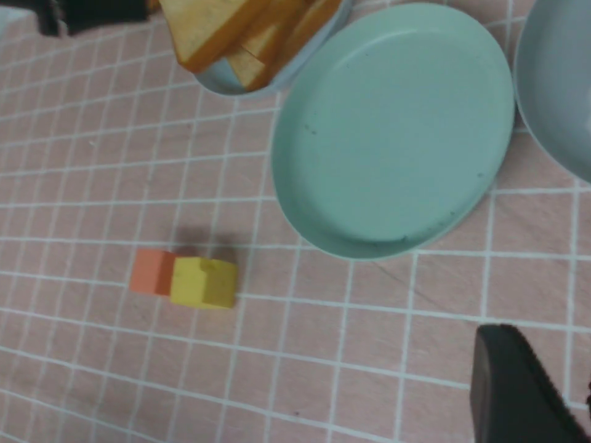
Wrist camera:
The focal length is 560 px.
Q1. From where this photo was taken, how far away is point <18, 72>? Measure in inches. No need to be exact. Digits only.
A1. 31

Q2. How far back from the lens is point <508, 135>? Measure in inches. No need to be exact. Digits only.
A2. 13

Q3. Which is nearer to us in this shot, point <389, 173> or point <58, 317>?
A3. point <389, 173>

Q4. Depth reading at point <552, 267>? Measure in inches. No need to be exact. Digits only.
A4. 12

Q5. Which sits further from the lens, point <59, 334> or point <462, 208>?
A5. point <59, 334>

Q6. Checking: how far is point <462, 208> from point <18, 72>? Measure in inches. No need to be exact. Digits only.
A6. 26

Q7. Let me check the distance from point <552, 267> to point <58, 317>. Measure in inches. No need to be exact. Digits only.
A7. 19

